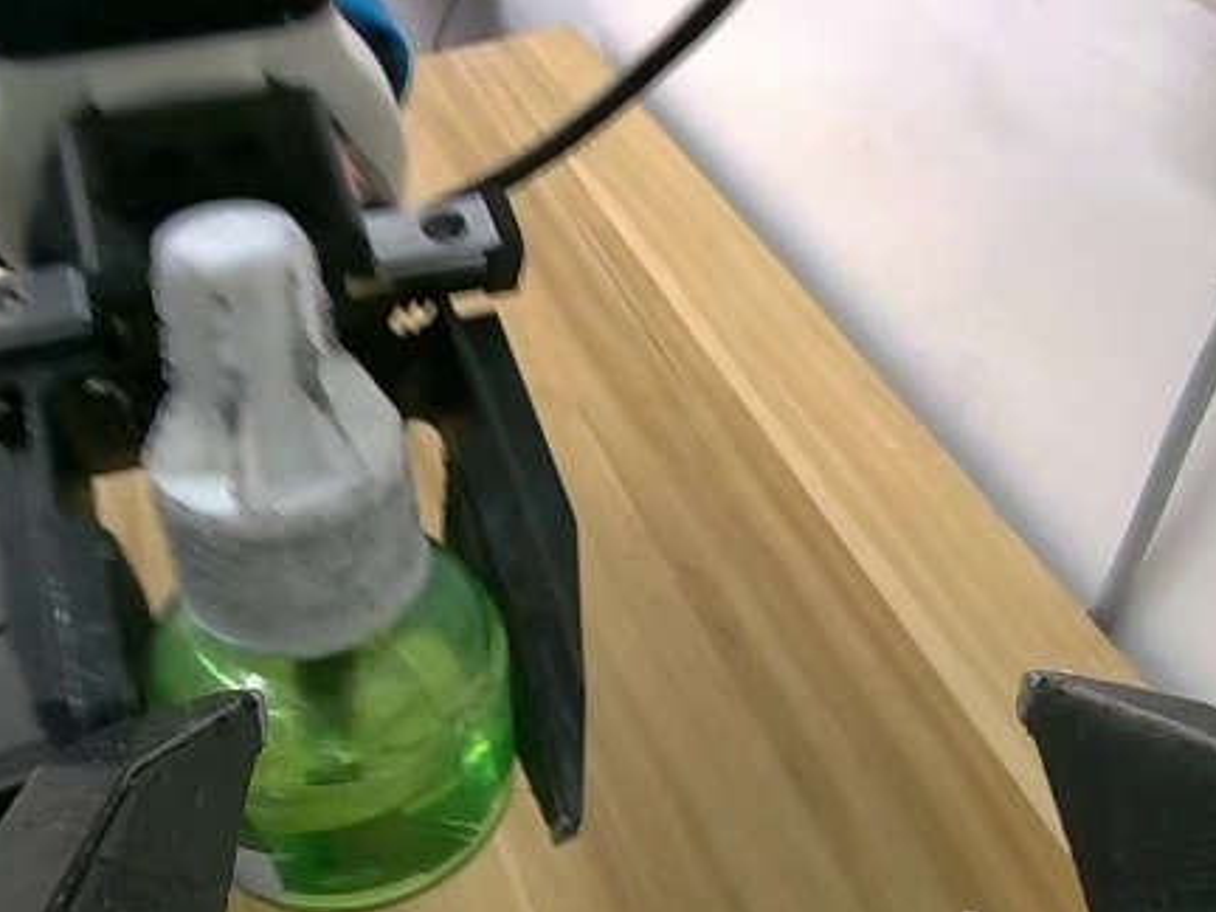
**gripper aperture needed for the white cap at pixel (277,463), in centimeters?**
That'd be about 2.5 centimeters.

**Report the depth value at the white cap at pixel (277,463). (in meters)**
It's about 0.104 meters away.

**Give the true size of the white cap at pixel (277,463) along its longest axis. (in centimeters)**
Probably 4.7 centimeters.

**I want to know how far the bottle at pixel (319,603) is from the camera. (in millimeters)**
Approximately 116 millimeters.

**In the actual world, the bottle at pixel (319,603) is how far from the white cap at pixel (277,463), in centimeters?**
Somewhere around 1.8 centimeters.

